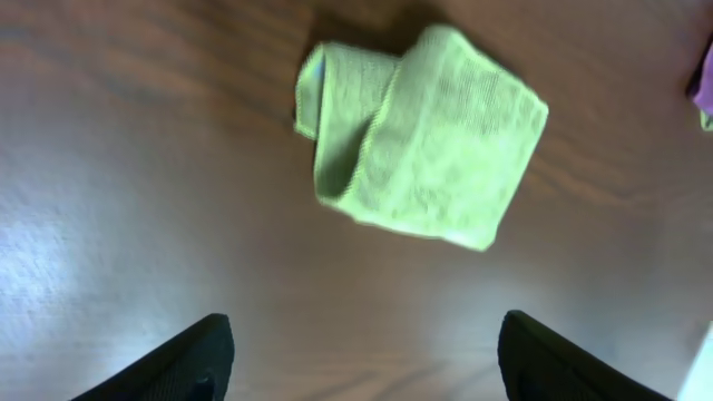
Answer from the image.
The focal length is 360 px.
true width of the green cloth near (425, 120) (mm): 119
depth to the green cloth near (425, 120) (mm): 203
